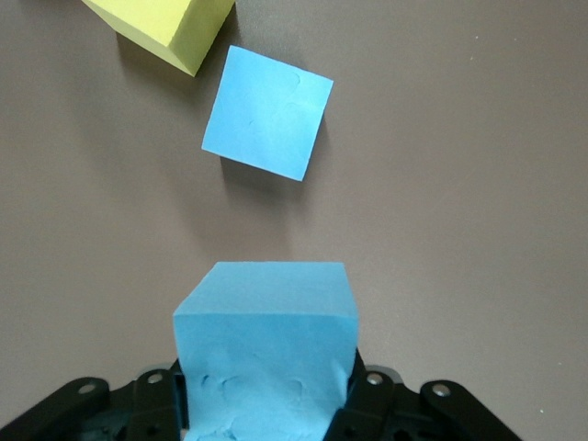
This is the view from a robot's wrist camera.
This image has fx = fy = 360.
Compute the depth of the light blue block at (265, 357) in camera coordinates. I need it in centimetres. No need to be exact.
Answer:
12
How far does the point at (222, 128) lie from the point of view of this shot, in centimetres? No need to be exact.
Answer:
20
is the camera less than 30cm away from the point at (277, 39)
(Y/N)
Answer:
Y.
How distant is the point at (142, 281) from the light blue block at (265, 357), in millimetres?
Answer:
186
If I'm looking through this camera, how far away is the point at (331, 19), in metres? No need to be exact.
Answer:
0.25
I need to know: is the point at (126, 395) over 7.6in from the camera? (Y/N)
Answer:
N.
